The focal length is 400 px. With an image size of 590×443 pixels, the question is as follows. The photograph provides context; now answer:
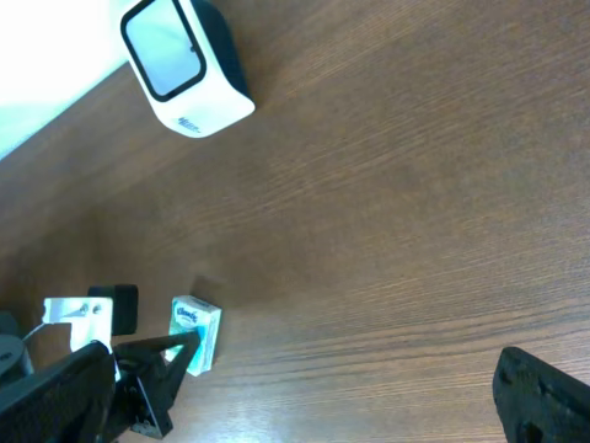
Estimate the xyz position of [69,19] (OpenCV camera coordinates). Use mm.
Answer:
(-240, -215, 425)

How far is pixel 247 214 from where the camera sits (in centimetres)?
42.7

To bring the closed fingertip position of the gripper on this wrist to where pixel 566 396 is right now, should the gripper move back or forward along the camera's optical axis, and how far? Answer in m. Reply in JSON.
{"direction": "back", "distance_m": 0.026}

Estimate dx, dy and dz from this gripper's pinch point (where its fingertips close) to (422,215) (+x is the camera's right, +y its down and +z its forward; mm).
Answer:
(108, -39, 246)

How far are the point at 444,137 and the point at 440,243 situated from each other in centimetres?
8.9

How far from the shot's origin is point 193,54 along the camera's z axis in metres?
0.364

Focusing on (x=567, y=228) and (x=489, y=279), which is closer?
(x=567, y=228)

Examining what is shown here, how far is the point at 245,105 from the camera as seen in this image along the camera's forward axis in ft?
1.317

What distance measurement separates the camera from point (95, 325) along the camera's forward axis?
0.326 metres

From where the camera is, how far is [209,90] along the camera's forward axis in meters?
0.370

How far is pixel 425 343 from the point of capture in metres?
0.342

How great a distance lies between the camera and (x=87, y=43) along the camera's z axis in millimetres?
469

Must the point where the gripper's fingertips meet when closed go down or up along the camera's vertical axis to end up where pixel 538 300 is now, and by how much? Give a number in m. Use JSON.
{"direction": "down", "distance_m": 0.026}

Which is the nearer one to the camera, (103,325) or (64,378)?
(64,378)

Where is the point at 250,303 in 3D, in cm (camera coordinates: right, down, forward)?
(-4.8, 8.7, 42.8)

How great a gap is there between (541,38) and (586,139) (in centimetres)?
8.4

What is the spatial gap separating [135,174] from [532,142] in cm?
43.5

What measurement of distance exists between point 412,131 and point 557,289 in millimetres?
168

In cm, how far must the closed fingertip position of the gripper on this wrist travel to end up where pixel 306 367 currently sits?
32.4

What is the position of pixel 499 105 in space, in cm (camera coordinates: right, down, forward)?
(16.2, -9.2, 31.0)

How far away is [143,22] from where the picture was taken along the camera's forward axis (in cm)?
37.2

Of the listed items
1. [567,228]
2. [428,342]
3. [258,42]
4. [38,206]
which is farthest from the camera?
[38,206]

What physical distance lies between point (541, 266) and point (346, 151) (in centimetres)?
18.7

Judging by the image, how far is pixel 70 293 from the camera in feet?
1.893

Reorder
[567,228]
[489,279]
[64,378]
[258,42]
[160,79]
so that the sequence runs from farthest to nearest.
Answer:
[258,42] > [160,79] > [489,279] > [567,228] > [64,378]

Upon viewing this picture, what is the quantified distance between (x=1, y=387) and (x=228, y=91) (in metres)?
0.280

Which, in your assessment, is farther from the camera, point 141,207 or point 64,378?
point 141,207
